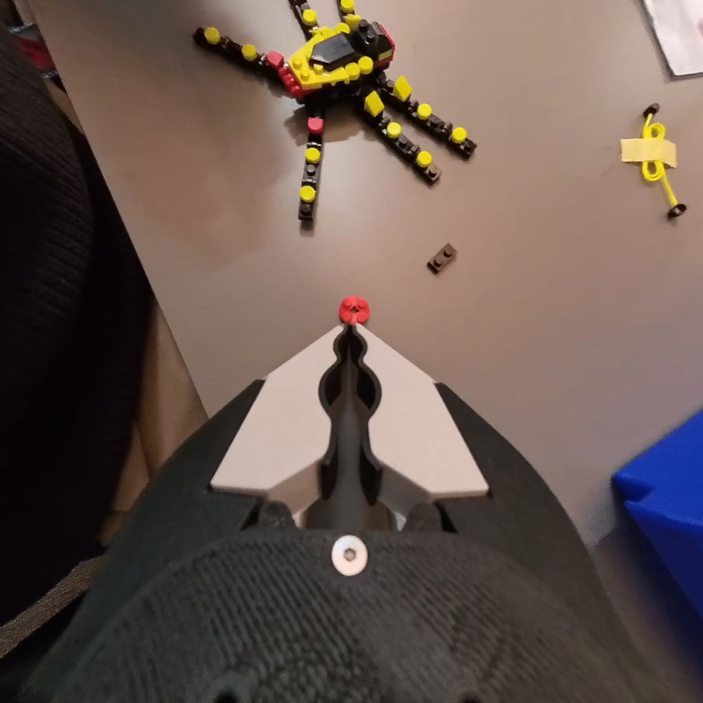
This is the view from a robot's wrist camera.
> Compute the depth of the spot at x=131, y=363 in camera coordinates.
About 17.2cm from the camera.
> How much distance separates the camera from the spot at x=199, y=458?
Close to 7.0cm.
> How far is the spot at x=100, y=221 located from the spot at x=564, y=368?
Somewhere around 26.6cm.
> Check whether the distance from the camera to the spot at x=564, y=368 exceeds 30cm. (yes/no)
no
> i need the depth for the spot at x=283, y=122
It's about 17.2cm away.
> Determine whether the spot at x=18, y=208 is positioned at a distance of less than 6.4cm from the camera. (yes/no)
no
